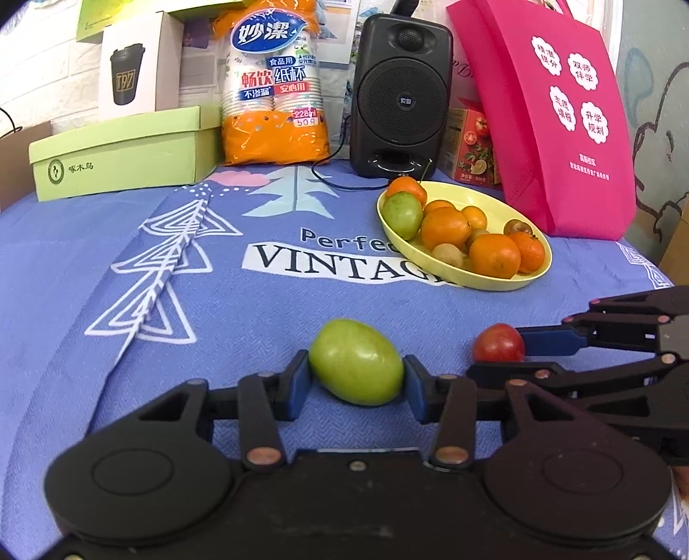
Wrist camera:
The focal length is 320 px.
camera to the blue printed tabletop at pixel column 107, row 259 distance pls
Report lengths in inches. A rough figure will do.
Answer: 8 inches
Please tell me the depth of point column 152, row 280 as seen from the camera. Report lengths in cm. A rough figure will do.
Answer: 19 centimetres
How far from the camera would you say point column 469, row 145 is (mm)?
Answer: 414 millimetres
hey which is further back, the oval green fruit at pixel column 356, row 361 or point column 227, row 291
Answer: point column 227, row 291
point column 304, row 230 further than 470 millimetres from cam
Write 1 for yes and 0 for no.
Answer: 0
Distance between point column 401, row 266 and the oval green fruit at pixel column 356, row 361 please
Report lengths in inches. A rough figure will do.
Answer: 5 inches
